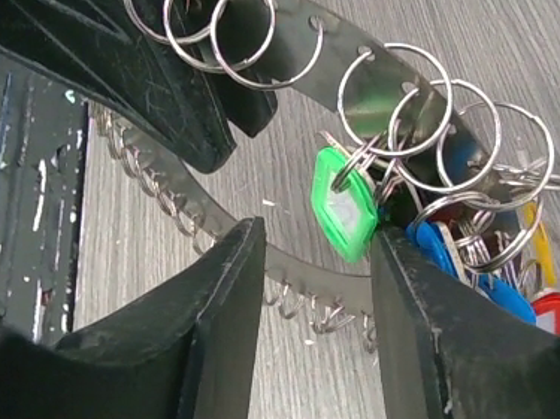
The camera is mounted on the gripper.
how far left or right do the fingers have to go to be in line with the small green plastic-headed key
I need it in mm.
Right by 8 millimeters.
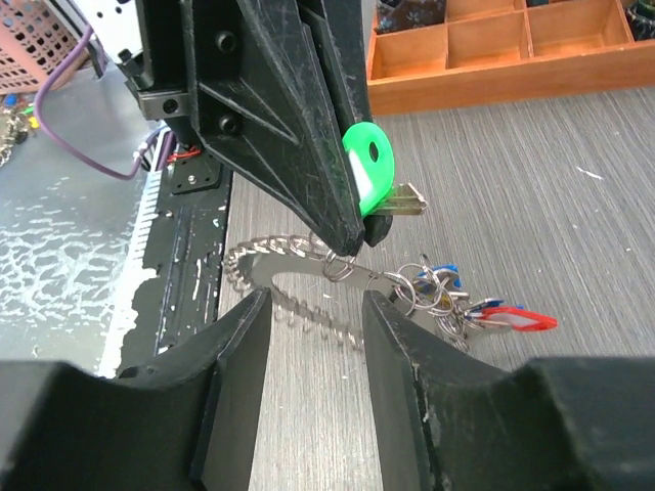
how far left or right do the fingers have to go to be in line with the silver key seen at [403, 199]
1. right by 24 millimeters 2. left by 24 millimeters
1
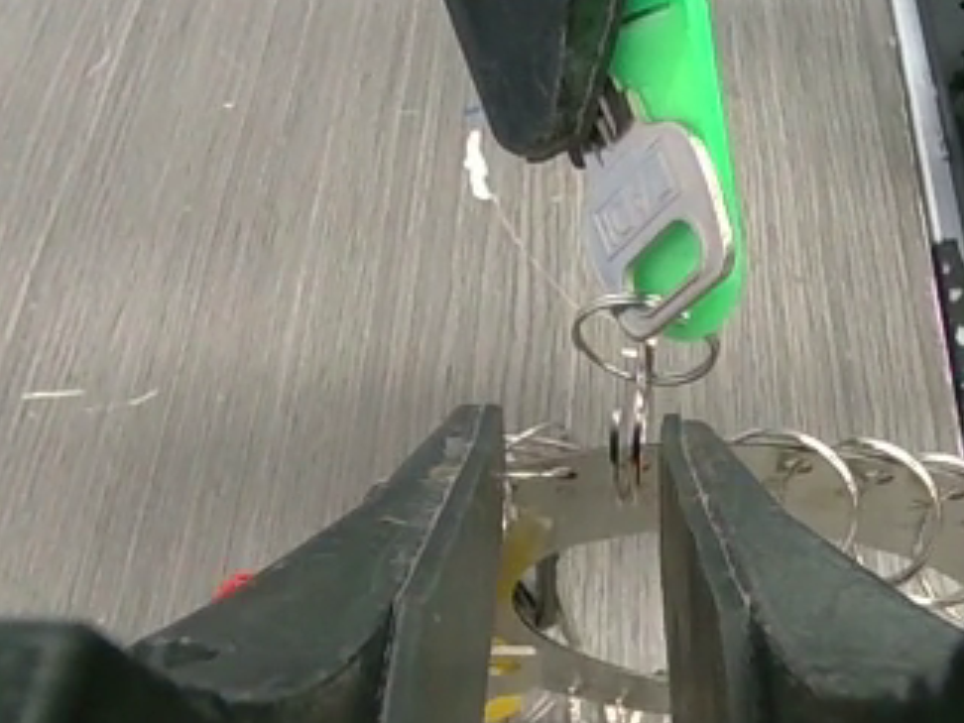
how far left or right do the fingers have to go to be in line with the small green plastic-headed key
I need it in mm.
Right by 10 millimeters.
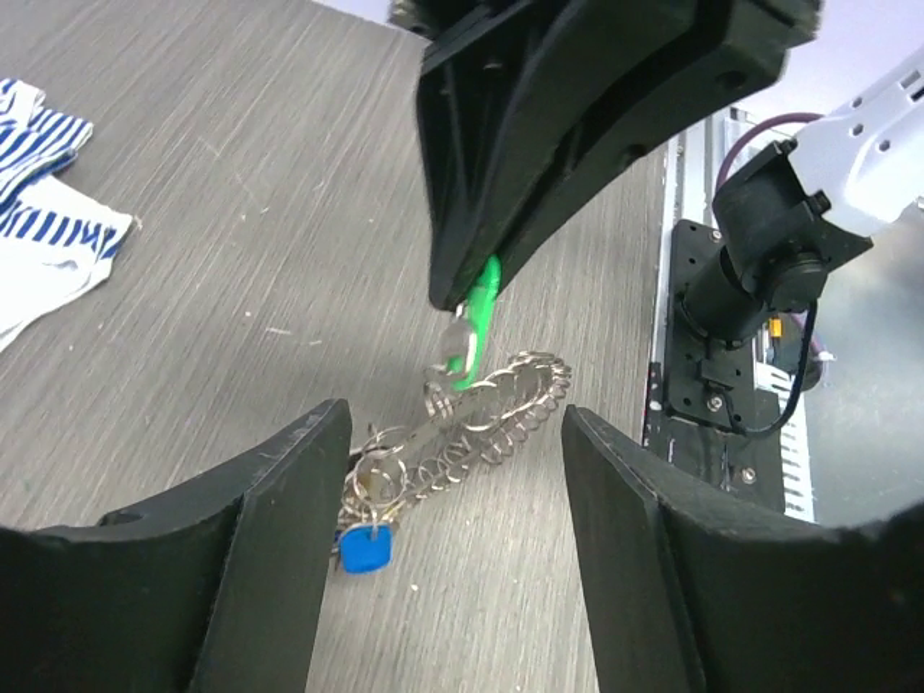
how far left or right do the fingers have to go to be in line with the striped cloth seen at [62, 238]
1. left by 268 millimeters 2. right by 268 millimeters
1
